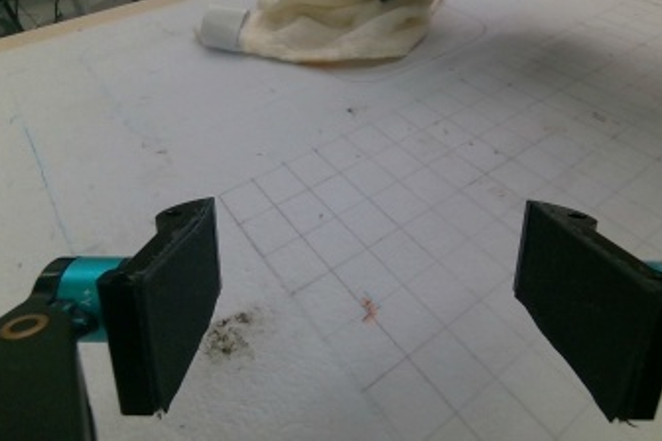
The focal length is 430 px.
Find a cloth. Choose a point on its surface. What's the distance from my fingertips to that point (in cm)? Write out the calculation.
Where the fingertips would meet: at (366, 228), depth ≈ 11.2 cm
Cloth: at (343, 18), depth ≈ 31.6 cm
Forward = object depth − fingertip depth = 31.6 − 11.2 = 20.4 cm
Right of the fingertips ≈ 0.3 cm
Down from the fingertips ≈ -14.4 cm
Distance = √(forward² + right² + down²) = √(20.4² + 0.3² + (-14.4)²) = 25.0 cm
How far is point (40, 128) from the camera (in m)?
0.266
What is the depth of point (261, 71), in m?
0.308
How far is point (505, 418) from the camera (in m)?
0.136
